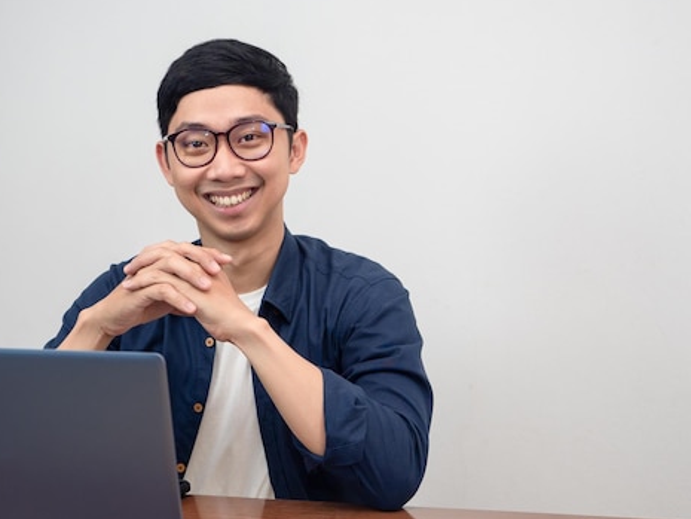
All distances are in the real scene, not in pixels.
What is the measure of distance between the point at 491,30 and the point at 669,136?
480 millimetres

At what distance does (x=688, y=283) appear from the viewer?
2149mm

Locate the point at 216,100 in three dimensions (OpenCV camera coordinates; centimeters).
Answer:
(-22, -27, 155)

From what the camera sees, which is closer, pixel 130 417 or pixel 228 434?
pixel 130 417

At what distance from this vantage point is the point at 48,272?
8.59 feet

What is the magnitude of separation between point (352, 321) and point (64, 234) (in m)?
1.33

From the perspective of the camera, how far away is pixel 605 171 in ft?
7.15

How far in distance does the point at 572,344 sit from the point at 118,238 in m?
1.25

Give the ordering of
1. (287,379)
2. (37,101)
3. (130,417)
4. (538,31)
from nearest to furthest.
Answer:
1. (130,417)
2. (287,379)
3. (538,31)
4. (37,101)

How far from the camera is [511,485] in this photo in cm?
230

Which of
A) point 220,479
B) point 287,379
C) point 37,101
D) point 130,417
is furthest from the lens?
point 37,101

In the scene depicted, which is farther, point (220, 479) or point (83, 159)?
point (83, 159)

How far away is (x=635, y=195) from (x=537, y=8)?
0.50 meters

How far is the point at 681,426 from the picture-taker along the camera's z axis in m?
2.19

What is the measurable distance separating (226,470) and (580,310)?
3.33 ft

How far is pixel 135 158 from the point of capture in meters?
2.52

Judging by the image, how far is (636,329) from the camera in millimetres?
2187

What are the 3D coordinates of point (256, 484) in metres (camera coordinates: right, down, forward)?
(-0.15, 0.39, 1.59)

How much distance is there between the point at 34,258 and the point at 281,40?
0.96 m

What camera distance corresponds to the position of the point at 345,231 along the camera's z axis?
2.35m

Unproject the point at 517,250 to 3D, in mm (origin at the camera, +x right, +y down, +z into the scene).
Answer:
(415, -22, 2244)

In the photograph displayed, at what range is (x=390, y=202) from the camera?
2.32m

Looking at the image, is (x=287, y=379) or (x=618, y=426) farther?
(x=618, y=426)
